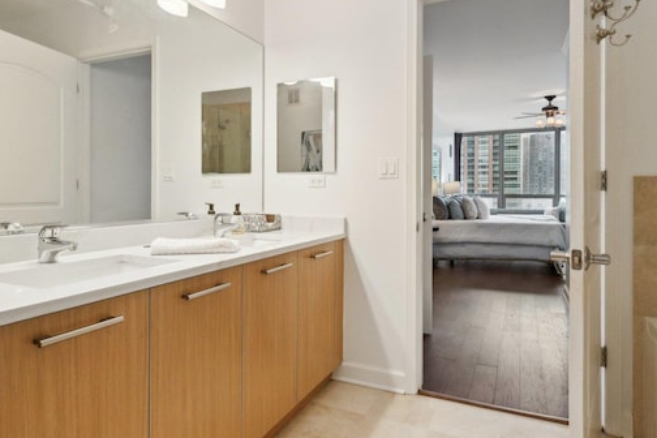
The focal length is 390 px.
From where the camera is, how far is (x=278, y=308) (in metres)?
1.60

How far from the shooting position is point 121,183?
5.54ft

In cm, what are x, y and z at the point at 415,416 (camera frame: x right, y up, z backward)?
(41, -92, -182)

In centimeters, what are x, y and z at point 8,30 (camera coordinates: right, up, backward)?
(-102, 61, -129)

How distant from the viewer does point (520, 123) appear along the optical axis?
7630 millimetres

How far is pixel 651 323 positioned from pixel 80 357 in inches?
76.1

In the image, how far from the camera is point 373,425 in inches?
69.3

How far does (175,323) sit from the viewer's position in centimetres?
115

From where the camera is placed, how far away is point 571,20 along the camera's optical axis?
3.06 feet

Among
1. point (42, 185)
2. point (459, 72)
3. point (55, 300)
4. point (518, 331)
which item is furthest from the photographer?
point (459, 72)

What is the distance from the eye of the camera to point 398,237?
6.55 ft

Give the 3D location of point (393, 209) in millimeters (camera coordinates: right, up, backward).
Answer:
(343, 54, -2000)

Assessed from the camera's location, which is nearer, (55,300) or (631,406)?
(55,300)

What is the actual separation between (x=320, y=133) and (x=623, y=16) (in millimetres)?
1462

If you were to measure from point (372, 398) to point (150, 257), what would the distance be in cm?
128

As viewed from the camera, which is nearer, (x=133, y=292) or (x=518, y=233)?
(x=133, y=292)

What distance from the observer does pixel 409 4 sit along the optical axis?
1874 mm

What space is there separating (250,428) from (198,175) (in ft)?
4.06

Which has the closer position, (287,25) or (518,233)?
(287,25)

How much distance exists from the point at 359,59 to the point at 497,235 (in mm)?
3696

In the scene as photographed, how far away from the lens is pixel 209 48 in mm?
2052

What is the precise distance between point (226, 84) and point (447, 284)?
126 inches

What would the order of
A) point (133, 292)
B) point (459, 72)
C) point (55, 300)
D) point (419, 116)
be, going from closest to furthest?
1. point (55, 300)
2. point (133, 292)
3. point (419, 116)
4. point (459, 72)
